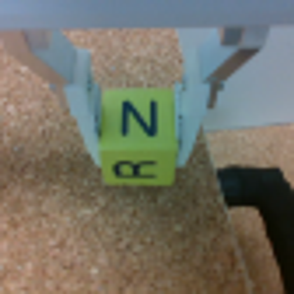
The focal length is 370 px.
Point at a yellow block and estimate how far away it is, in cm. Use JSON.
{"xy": [138, 141], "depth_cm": 17.4}
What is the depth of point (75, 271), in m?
0.181
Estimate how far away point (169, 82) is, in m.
0.257
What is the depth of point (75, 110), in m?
0.155
